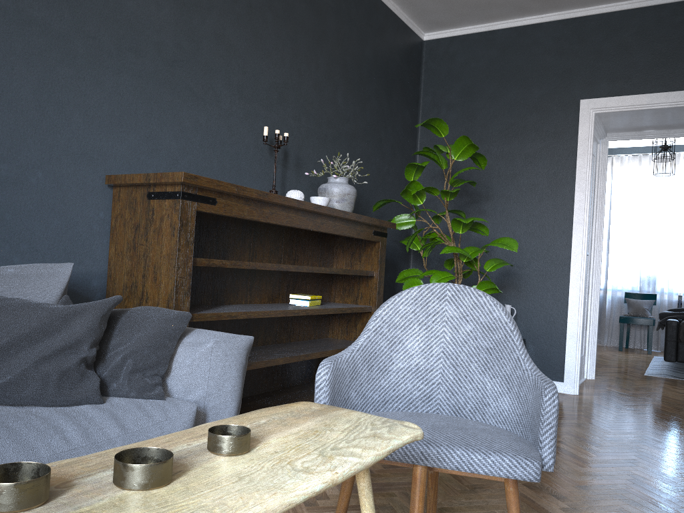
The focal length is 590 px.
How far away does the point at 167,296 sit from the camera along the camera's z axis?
2.34 metres

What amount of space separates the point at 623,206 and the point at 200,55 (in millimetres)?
7405

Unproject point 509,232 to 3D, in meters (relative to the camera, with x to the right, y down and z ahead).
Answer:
(1.38, -0.28, 4.86)

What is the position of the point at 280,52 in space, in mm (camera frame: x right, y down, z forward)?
(-363, -1269, 3521)

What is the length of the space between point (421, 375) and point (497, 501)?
0.74 metres

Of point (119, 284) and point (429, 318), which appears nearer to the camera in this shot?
point (429, 318)

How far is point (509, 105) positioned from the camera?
491 cm

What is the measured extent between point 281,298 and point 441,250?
2033mm

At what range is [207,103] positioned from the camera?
9.89 feet

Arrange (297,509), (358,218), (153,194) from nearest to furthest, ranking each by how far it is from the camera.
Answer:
1. (297,509)
2. (153,194)
3. (358,218)

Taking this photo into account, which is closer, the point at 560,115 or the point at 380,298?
the point at 380,298

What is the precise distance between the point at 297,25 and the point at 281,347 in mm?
1969

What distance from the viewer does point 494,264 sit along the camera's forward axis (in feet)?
12.9

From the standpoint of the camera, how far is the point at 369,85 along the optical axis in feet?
14.7

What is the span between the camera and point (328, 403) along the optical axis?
1647mm

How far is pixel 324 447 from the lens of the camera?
36.7 inches

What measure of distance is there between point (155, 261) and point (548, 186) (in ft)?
11.2

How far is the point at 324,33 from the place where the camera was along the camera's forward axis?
392 cm

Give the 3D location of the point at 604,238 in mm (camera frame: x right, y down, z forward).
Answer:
(3864, -400, 8730)

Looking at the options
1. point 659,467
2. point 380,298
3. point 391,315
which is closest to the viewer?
point 391,315

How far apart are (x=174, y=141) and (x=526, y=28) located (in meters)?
3.36

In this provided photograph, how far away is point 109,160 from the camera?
2528 millimetres

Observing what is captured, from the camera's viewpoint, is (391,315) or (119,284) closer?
(391,315)
